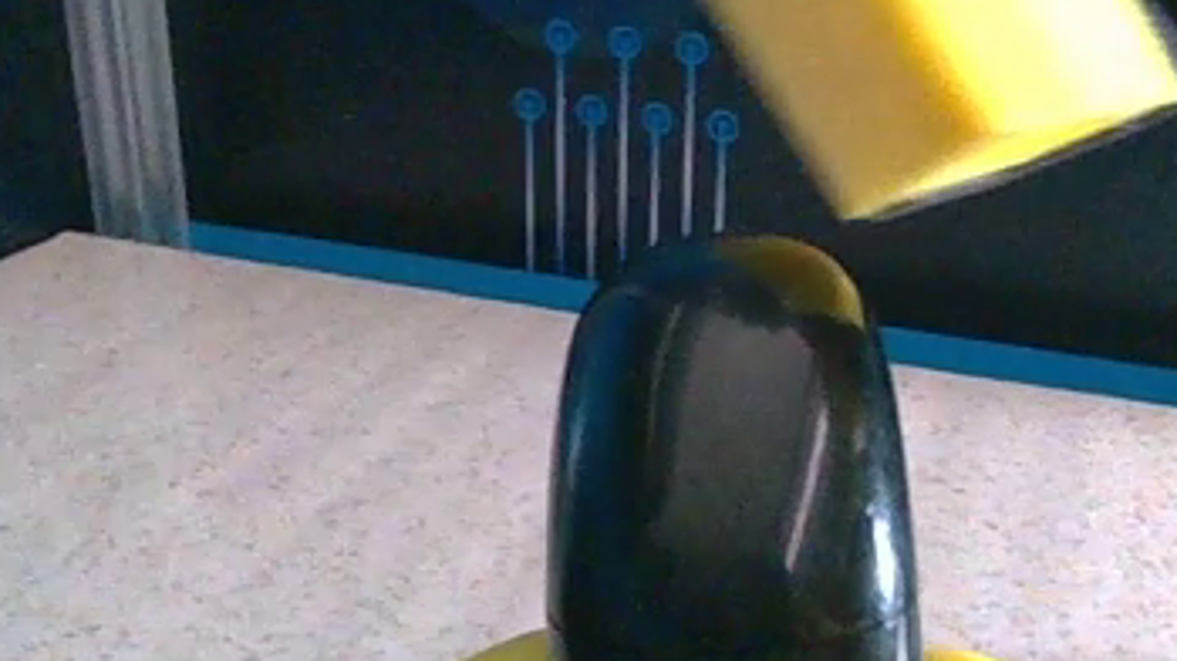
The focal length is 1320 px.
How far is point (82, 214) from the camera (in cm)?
77.1
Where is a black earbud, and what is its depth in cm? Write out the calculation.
Pixel: (730, 541)
Edges: (555, 651), (919, 634)
Size in pixels = √((919 − 555)² + (651 − 634)²) = 364 px
Actual size ≈ 1.8 cm
Distance = focal length × actual size ÷ size in pixels = 1320 × 1.8 ÷ 364 = 6.5 cm
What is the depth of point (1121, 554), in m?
0.481
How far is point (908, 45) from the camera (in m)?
0.084
